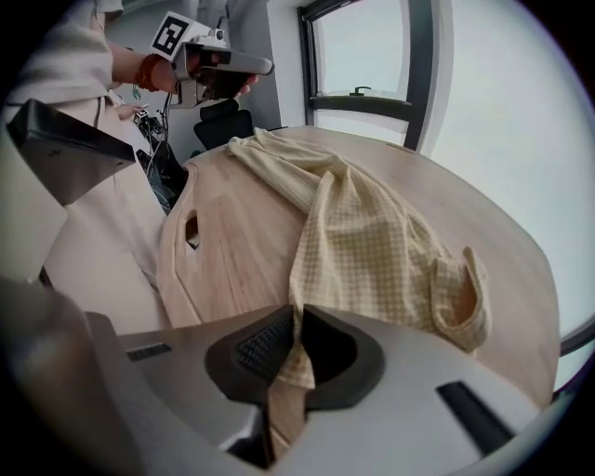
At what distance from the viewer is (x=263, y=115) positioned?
3.664 feet

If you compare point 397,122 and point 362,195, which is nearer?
point 362,195

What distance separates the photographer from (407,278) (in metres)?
0.11

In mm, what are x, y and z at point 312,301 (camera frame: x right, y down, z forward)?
(14, 61, 119)

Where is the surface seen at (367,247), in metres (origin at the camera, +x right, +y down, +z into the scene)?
(0.075, 0.014, 0.139)

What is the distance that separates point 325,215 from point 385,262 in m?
0.09

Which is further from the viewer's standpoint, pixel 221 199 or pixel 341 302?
pixel 221 199

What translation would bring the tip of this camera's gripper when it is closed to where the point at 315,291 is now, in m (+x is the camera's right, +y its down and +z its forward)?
(0.024, 0.000, 0.017)

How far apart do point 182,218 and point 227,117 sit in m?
1.27

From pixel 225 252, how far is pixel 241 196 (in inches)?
4.86

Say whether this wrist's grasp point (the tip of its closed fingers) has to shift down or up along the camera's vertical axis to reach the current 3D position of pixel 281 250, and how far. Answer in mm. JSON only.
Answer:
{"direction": "up", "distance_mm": 35}

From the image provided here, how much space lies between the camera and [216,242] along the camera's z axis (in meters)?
0.18

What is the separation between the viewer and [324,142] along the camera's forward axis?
449 millimetres

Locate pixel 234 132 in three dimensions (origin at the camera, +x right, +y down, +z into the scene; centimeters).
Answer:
(-55.2, -90.4, 102.0)

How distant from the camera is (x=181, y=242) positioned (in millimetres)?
185

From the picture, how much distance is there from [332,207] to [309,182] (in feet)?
0.24

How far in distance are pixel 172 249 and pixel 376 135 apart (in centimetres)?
113.2

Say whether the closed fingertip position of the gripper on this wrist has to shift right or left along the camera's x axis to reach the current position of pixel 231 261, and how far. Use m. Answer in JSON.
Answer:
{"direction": "left", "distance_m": 0.071}

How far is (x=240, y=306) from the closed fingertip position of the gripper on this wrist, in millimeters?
52

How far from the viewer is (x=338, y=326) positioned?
71 mm

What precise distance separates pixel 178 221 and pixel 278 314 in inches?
10.42

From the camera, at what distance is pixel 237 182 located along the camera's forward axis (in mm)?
286

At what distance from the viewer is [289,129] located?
720 mm

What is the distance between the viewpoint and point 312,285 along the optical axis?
0.13 m

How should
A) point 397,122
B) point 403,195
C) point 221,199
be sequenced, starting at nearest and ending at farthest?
point 403,195
point 221,199
point 397,122

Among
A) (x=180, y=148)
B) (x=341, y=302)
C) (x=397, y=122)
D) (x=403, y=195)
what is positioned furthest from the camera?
(x=180, y=148)

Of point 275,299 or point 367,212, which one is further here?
point 367,212
